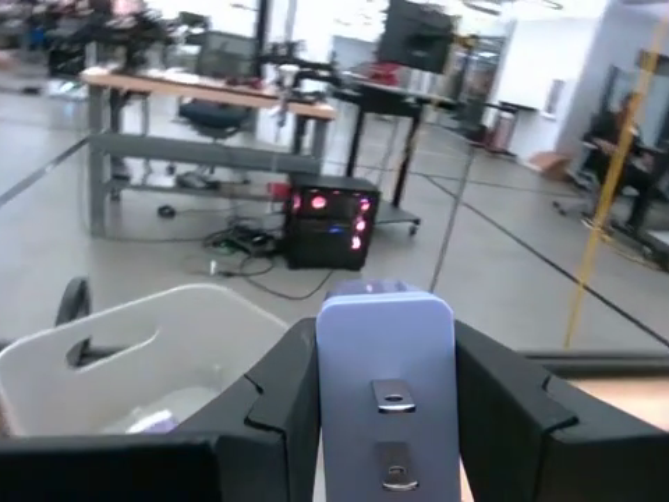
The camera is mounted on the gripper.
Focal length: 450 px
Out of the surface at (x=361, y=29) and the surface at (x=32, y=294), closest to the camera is the surface at (x=32, y=294).
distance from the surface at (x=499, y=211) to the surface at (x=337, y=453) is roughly 4.7 metres
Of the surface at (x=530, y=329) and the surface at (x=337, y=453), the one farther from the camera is the surface at (x=530, y=329).
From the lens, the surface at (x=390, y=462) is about 0.1 metres away.
